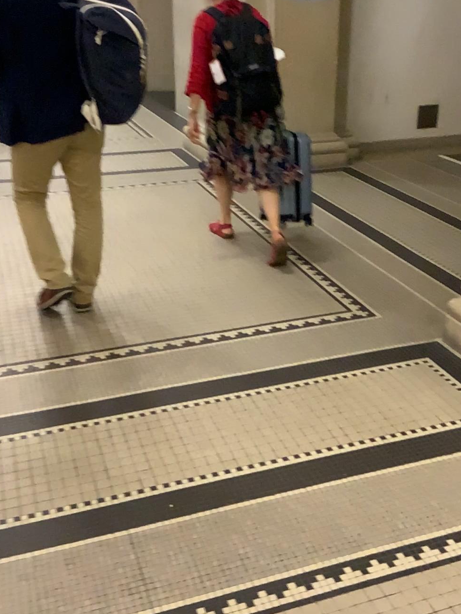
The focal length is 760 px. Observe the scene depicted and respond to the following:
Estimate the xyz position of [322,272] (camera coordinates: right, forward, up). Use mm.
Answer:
(486, 3980, 184)

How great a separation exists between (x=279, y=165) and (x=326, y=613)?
262cm

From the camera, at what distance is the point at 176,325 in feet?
11.1

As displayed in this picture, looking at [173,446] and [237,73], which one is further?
[237,73]

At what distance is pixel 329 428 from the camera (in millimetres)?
2649

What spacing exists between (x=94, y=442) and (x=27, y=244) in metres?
1.20

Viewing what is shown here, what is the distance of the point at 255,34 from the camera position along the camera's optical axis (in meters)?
3.75

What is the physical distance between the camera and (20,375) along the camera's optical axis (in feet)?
9.87

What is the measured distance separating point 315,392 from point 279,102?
2.15 metres

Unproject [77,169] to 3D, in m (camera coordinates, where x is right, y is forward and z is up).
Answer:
(-0.68, 3.38, 0.62)

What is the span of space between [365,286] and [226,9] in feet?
5.14

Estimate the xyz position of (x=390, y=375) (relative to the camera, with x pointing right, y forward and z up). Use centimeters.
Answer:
(63, 299, -27)

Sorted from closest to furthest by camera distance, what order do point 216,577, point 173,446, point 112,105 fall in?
1. point 216,577
2. point 173,446
3. point 112,105

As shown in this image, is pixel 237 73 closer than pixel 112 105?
No

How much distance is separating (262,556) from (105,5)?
81.8 inches

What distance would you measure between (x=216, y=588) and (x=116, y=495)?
1.58ft

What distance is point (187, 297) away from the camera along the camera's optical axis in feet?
12.1

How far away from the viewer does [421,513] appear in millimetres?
2237

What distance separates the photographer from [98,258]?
353cm

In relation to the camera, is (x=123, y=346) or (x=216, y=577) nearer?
(x=216, y=577)

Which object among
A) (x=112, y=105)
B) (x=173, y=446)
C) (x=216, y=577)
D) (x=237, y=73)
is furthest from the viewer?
(x=237, y=73)

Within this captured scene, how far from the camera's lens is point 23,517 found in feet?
7.35

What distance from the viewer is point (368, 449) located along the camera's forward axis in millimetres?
2523
